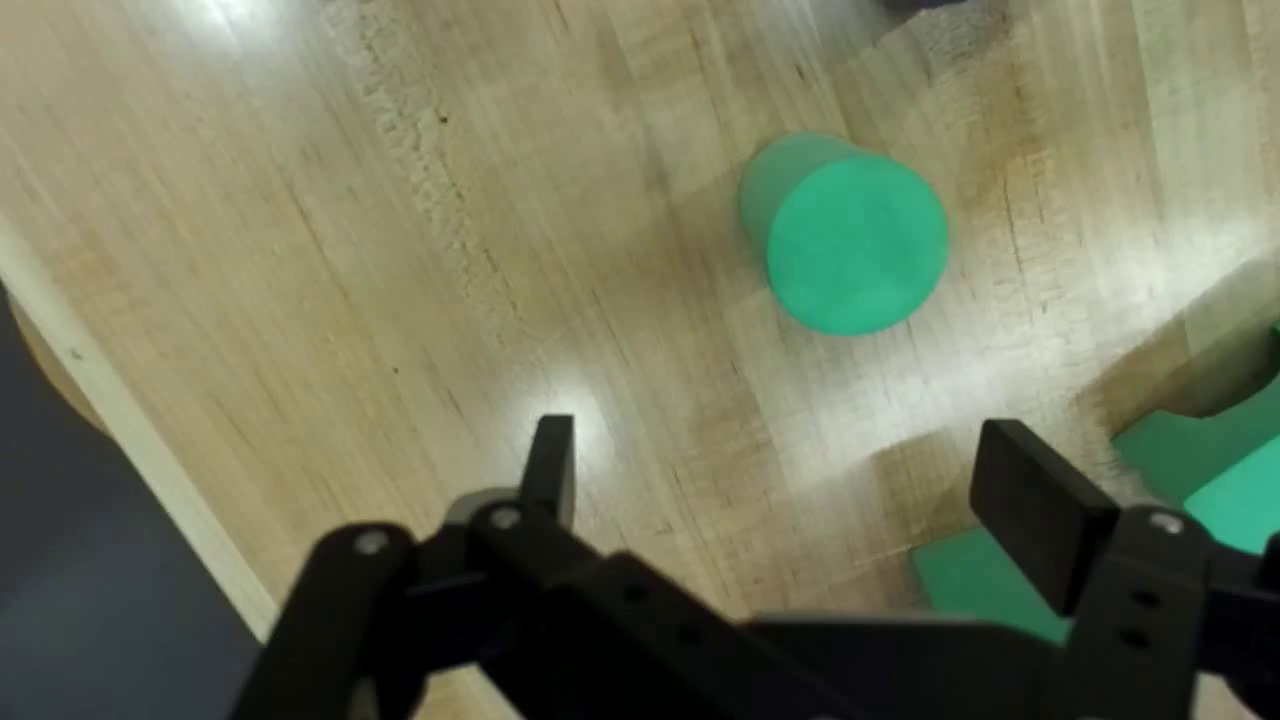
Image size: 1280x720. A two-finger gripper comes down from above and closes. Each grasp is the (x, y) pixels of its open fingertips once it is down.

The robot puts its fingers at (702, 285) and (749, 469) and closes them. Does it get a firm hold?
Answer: No

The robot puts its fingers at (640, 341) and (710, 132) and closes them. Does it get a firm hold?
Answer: No

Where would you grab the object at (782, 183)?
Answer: [[737, 299], [938, 137]]

